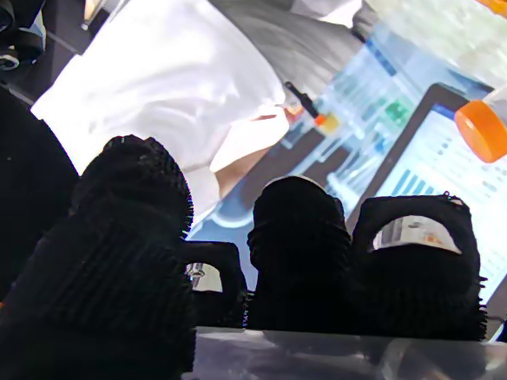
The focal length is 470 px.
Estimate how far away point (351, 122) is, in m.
1.02
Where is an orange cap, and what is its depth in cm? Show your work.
Location: (483, 129)
Opposite edges: (465, 105), (501, 156)
Apparent span = √((501 − 465)² + (156 − 105)²) = 62 px
Actual span ≈ 3.3 cm
Distance = focal length × actual span / apparent span = 470 × 3.3 / 62 = 25.0 cm
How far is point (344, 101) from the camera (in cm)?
104.4
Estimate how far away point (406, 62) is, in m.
0.97
